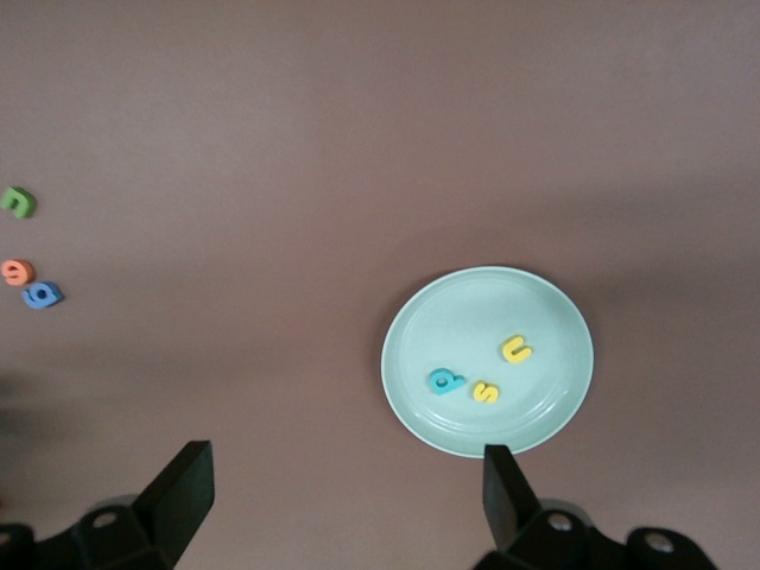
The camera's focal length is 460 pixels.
How much more forward travel do the fingers need to be level with the blue plate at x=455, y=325?
[A] 28.1 cm [B] 132.5 cm [C] 61.0 cm
[A]
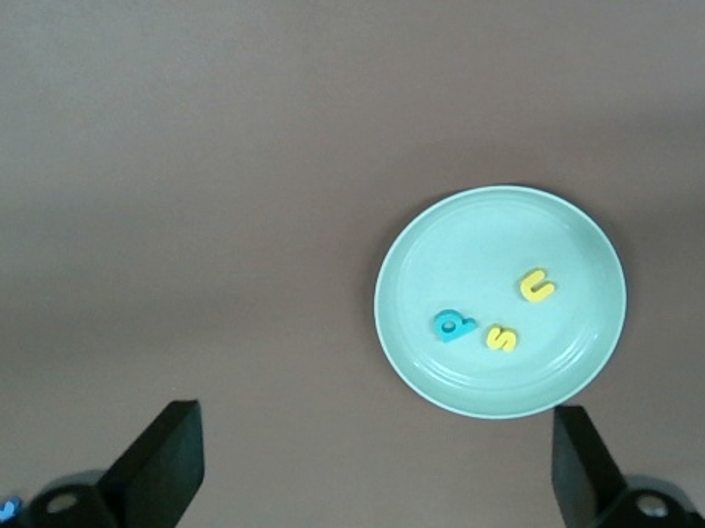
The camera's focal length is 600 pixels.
How much more forward travel do the fingers need to be level with the blue plate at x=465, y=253?
[A] 63.8 cm [B] 129.5 cm [C] 262.6 cm [D] 31.5 cm
[D]
